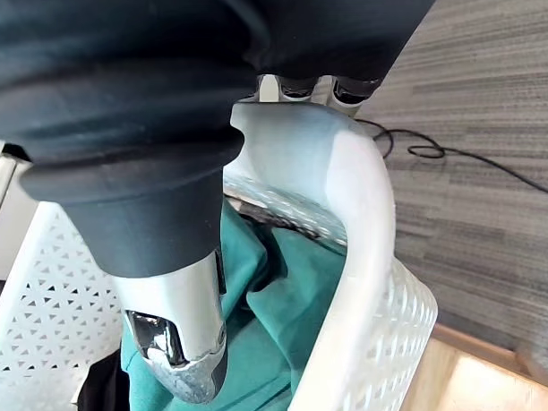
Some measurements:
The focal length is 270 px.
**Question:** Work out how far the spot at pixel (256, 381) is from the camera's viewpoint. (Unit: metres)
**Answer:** Approximately 0.123 m

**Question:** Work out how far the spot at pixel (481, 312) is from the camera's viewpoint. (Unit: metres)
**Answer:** Approximately 0.496 m

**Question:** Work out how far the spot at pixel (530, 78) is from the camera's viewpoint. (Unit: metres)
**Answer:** Approximately 0.582 m

